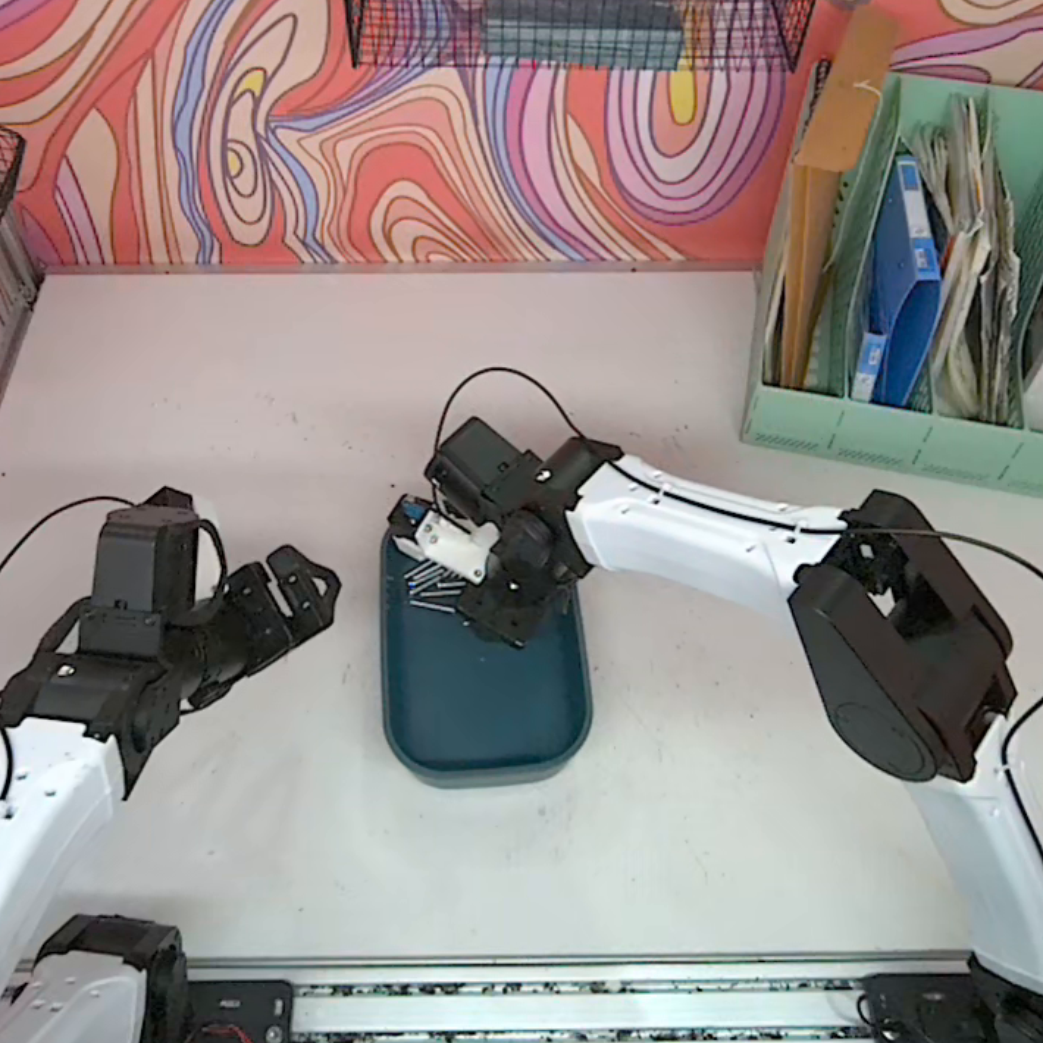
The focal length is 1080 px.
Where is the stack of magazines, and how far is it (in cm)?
(980, 325), 95.0 cm
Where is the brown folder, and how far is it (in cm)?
(846, 109), 87.9 cm
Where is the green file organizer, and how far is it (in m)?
(915, 279), 0.918 m
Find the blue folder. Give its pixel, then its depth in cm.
(912, 281), 91.8 cm
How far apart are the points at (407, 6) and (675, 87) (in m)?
0.284
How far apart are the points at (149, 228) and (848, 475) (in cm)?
80.2
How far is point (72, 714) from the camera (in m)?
0.567
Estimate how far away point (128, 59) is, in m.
1.059
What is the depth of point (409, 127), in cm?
112.7
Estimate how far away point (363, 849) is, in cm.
84.2
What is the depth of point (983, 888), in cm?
61.9
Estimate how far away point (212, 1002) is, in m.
0.760
